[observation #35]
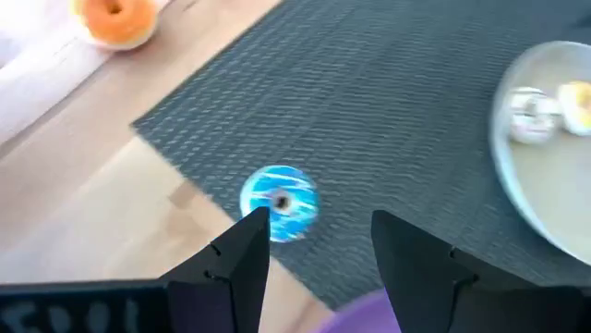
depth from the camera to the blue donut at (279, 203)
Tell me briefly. The blue donut at (279, 203) sits about 19.8cm away.
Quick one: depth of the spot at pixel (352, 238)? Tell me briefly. Roughly 22.4cm.
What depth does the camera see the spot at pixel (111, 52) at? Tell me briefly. Roughly 21.2cm.
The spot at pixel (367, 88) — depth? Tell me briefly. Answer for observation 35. Looks like 25.6cm.
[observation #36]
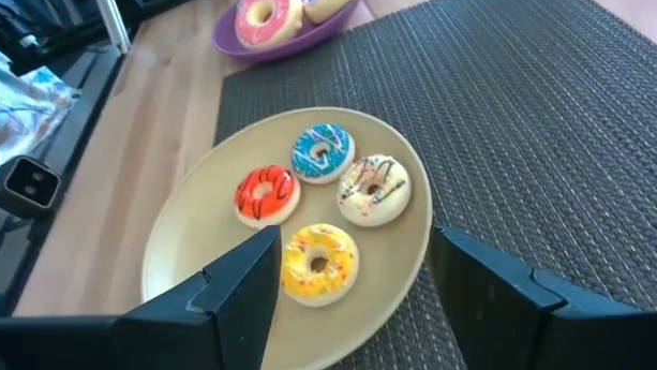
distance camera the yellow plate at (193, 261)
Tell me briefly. Its depth is about 24.8cm.
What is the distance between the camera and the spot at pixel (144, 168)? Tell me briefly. Approximately 35.3cm.
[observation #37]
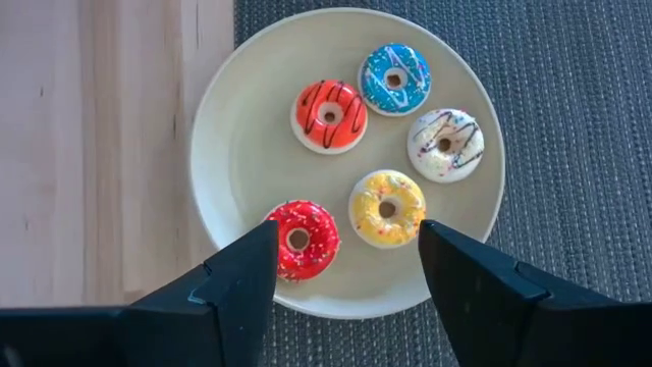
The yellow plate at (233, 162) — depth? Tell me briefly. Maybe 21.9cm.
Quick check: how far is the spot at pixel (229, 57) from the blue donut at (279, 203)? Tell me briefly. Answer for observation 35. About 12.2cm, straight-line.
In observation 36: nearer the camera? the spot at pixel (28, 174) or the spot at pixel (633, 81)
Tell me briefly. The spot at pixel (633, 81) is closest.
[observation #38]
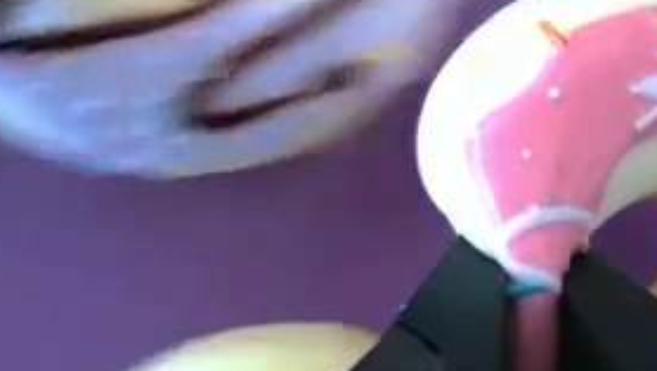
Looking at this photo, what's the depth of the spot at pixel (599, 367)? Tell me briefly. Approximately 7.1cm.
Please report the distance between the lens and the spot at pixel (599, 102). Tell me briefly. Estimated at 9.4cm.
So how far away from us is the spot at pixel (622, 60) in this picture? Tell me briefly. Looks like 9.5cm.
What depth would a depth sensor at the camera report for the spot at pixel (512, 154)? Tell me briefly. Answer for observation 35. That's 26.5cm.
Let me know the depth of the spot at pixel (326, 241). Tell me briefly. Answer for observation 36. About 20.7cm from the camera.
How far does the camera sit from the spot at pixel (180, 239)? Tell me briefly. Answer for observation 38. I'd estimate 14.7cm.
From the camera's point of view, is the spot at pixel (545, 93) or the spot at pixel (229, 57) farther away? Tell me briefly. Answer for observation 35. The more distant is the spot at pixel (545, 93).
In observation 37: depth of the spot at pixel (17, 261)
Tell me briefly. Its depth is about 21.5cm.
